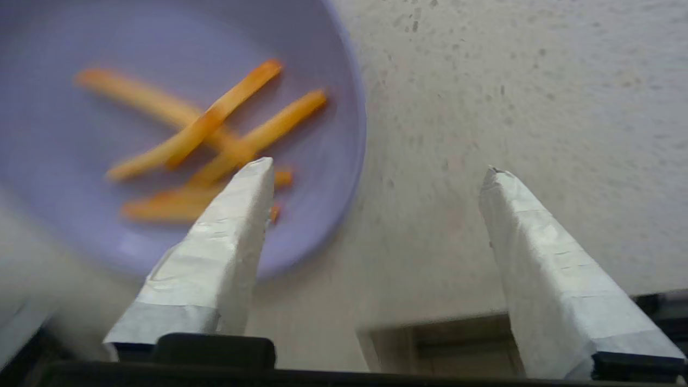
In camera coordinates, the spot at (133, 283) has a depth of 25cm.
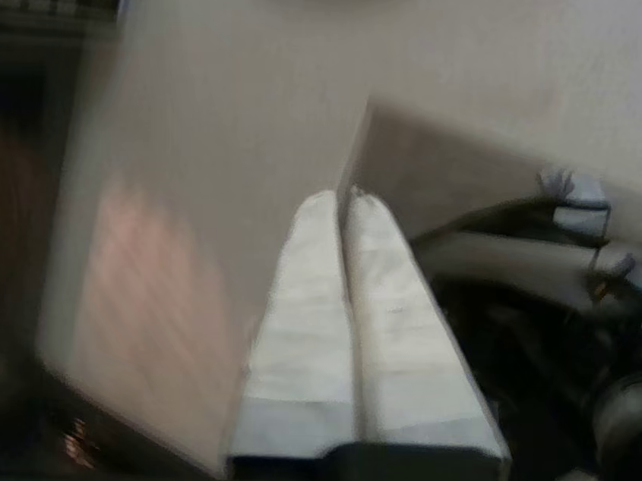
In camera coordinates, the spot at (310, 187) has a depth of 37cm.
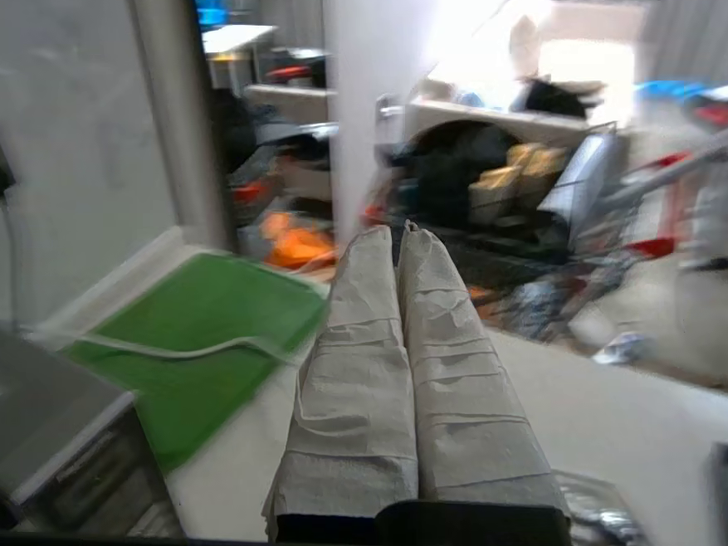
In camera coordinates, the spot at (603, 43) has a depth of 282cm.
